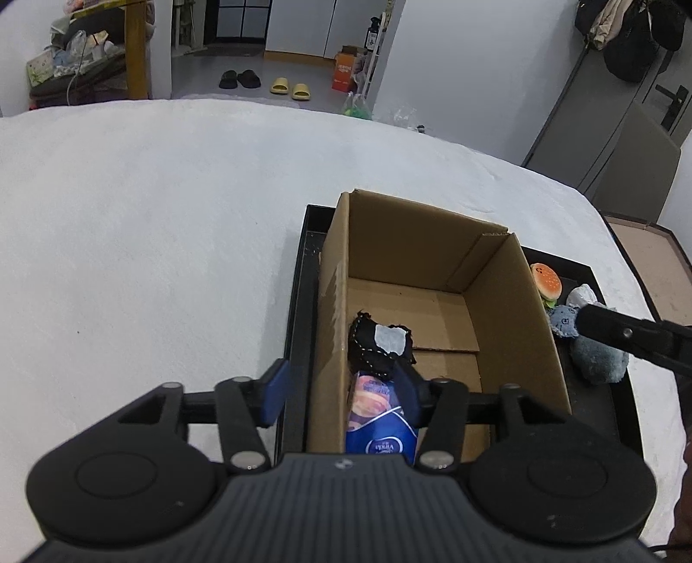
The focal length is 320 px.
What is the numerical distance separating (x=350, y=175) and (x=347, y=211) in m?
0.259

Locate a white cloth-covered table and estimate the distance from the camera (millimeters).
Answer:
(152, 238), 297 millimeters

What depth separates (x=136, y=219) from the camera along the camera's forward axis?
1.010 ft

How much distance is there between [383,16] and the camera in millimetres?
1178

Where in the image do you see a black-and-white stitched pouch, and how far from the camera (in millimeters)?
(381, 342), 235 millimeters

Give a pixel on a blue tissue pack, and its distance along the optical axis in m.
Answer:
(381, 429), 0.193 m

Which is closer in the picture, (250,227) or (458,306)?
(458,306)

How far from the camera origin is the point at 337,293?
0.180 metres

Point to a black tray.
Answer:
(299, 303)

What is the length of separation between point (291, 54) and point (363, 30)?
594 millimetres

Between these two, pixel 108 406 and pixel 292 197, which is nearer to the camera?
pixel 108 406

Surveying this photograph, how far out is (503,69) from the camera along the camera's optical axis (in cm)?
111.5

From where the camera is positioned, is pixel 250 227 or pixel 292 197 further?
pixel 292 197

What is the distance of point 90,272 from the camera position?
10.02 inches

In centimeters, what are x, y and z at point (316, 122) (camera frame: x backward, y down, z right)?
(-52.2, -29.7, -4.6)

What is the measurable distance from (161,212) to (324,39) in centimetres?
242.7

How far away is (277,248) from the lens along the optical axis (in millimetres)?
323

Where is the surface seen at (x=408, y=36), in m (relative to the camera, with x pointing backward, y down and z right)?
(-1.056, -1.084, 0.280)

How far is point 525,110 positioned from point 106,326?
5.922 feet

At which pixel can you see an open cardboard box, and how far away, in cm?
(433, 243), 26.5 cm

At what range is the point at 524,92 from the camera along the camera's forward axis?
3.899 feet

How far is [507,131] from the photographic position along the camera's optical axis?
1389mm
